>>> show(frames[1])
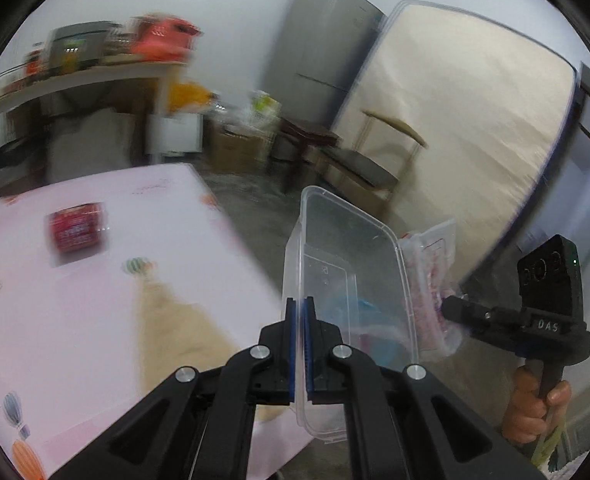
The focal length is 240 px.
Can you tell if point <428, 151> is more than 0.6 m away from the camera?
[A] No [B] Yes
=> [B]
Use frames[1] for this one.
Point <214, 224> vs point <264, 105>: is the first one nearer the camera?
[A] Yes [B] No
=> [A]
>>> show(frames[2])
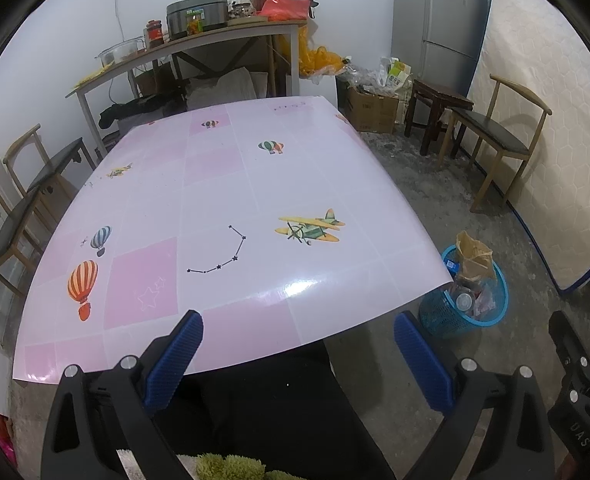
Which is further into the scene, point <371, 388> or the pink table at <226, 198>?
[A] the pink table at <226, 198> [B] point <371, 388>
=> [B]
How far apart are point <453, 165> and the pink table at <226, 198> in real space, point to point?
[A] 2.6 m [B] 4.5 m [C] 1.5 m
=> [C]
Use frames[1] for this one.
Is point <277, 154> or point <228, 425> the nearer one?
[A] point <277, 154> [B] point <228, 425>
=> [B]
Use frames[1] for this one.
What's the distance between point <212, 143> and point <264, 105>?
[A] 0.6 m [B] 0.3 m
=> [A]
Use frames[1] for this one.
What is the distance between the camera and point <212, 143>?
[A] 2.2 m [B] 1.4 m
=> [B]
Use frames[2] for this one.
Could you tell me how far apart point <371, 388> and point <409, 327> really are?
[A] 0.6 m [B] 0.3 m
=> [A]
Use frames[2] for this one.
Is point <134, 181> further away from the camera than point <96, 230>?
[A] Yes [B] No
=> [A]
